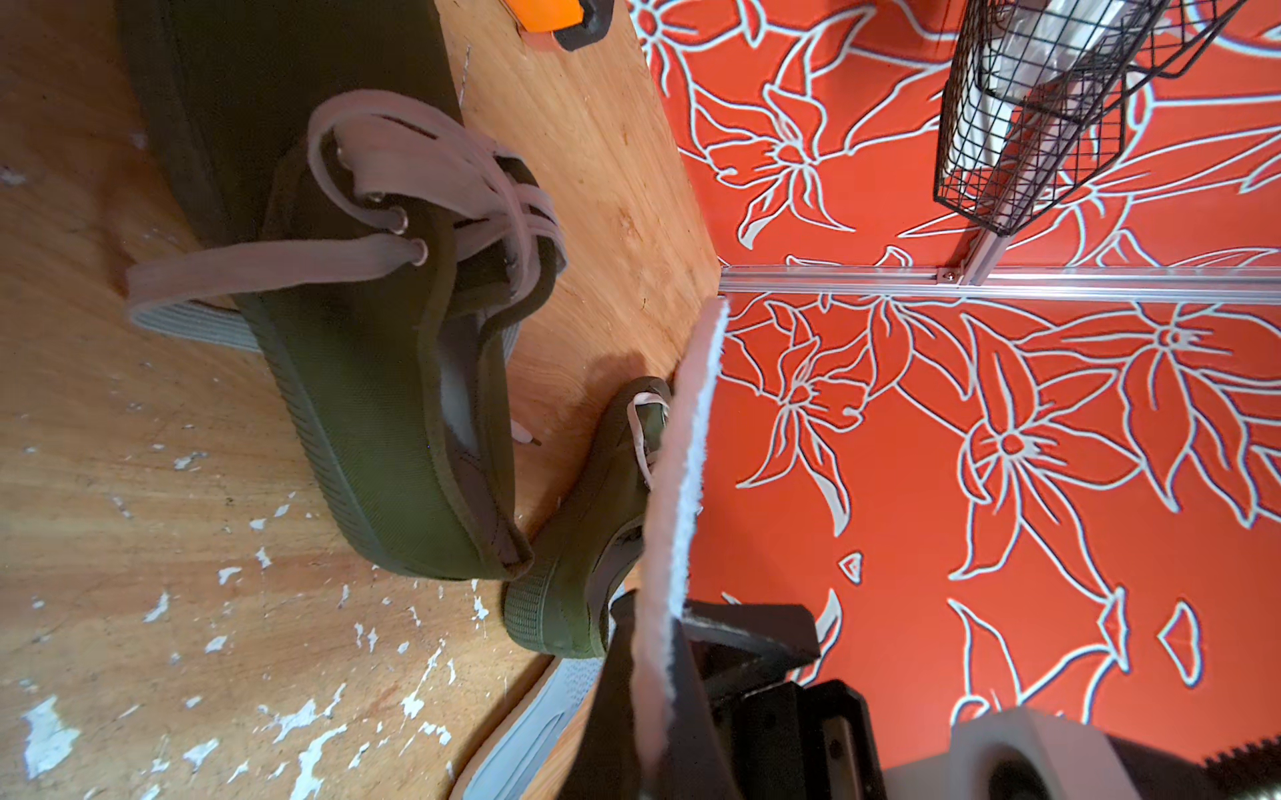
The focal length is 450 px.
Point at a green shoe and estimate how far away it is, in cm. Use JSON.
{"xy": [589, 545], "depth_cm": 31.0}
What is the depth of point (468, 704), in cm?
28.2
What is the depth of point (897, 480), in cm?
69.4
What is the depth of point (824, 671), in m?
0.659
